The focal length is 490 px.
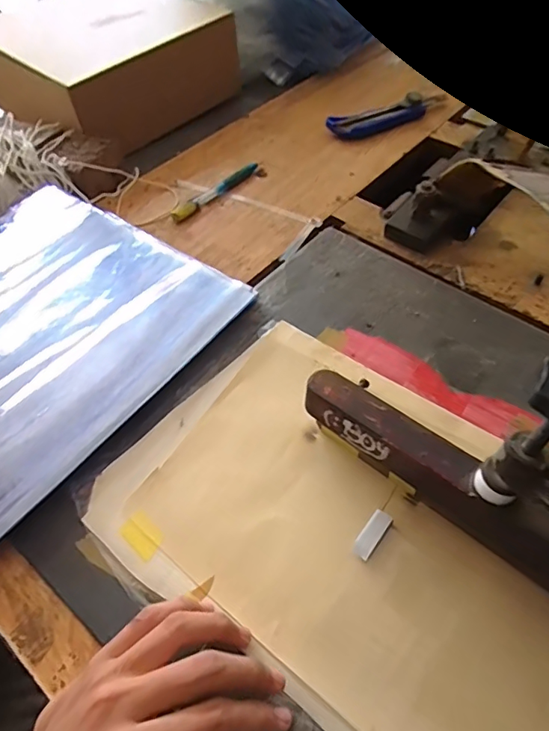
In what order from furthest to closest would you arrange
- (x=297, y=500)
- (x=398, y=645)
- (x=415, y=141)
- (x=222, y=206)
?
(x=415, y=141) → (x=222, y=206) → (x=297, y=500) → (x=398, y=645)

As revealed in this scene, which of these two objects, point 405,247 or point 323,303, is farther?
point 405,247

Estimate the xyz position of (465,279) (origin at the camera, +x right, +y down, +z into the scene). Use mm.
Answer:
(183, -82, 472)

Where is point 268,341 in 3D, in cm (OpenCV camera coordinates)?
(-0.5, -2.1, 42.3)

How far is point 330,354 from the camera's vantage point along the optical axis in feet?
1.360

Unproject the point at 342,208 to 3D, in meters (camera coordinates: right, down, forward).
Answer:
(0.075, -0.175, 0.546)

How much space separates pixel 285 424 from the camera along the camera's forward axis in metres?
0.371

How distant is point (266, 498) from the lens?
13.24 inches

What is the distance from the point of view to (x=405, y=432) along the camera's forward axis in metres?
0.300

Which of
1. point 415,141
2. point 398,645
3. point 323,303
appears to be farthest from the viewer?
point 415,141

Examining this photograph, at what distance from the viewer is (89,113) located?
0.559m

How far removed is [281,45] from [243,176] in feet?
0.950

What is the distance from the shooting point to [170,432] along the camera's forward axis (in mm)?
371

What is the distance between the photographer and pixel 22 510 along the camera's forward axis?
12.56 inches

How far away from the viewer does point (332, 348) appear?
0.419 m

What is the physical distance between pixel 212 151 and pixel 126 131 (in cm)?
10.9

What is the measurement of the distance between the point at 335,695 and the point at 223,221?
443 mm

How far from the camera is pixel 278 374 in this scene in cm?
40.1

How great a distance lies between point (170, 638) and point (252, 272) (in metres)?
0.334

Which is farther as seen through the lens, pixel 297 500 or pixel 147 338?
pixel 147 338

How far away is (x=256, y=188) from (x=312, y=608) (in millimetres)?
454

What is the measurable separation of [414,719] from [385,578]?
0.070 m

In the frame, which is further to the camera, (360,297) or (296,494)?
(360,297)
